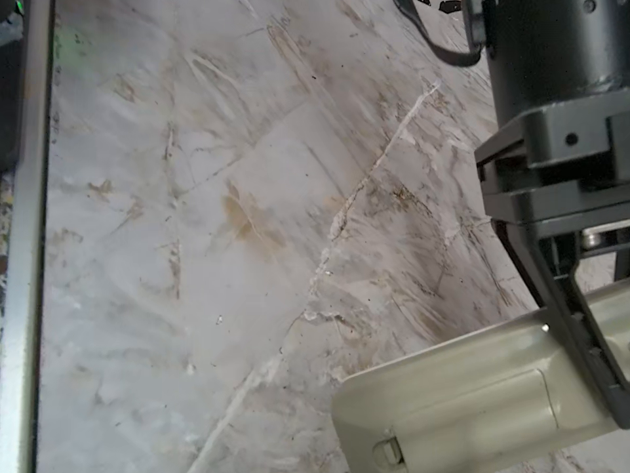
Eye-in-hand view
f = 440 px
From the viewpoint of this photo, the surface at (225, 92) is 38 centimetres away.
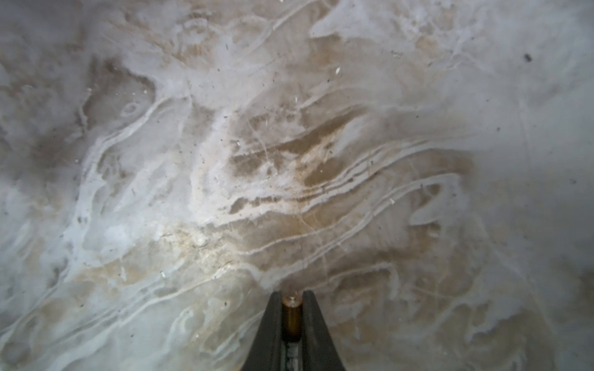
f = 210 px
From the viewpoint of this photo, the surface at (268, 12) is 10 centimetres away.
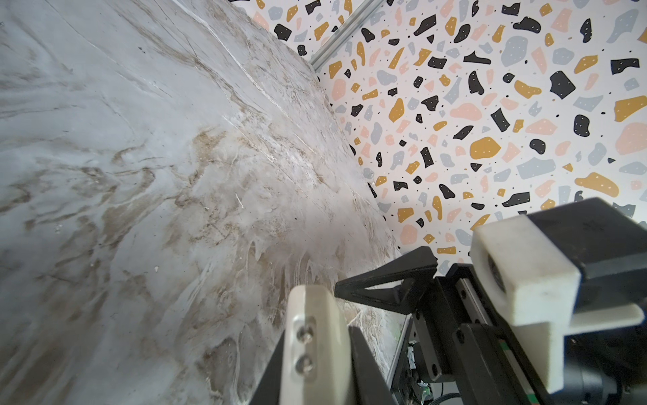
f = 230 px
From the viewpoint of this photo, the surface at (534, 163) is 58 centimetres away.
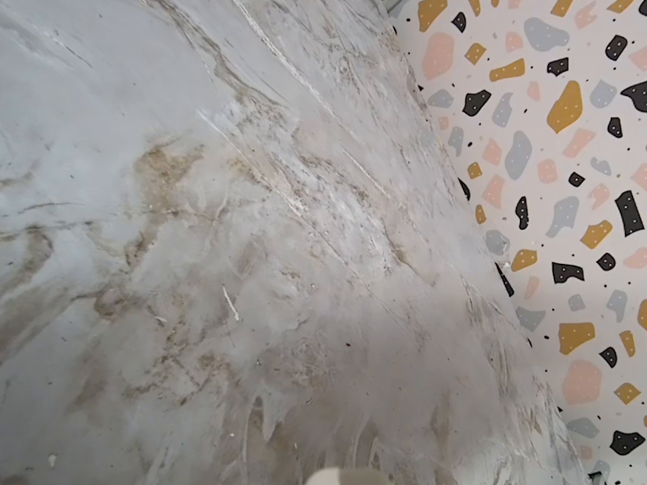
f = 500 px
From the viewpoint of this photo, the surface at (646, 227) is 62 centimetres away.
